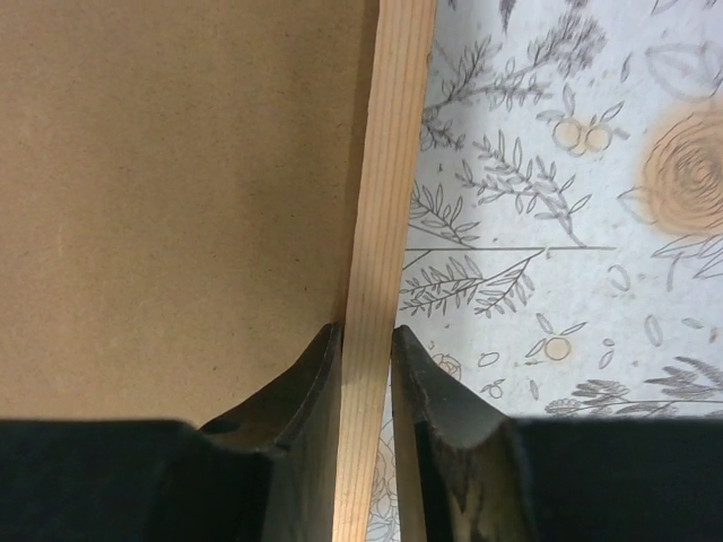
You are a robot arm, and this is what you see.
true distance the point at <324, 213> to the point at <390, 352> (millimetres) ... 53
front-most of the point at <390, 352>, the point at <482, 500> ... point at <482, 500>
the point at <412, 294> camera range (millimetres) ... 180
